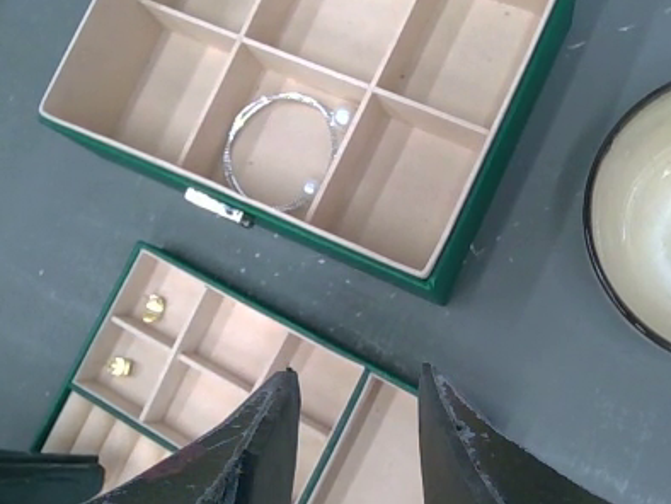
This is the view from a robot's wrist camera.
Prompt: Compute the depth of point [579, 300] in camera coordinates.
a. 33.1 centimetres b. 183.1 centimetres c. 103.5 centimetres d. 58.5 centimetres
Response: a

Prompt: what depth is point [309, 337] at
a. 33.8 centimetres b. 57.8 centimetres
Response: a

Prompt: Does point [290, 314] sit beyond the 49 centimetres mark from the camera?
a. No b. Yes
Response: a

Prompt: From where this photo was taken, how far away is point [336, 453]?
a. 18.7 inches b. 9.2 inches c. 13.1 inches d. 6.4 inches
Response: c

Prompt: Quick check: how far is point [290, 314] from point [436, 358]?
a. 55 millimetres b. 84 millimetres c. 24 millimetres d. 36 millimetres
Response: b

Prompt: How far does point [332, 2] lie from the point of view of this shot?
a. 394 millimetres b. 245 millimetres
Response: a

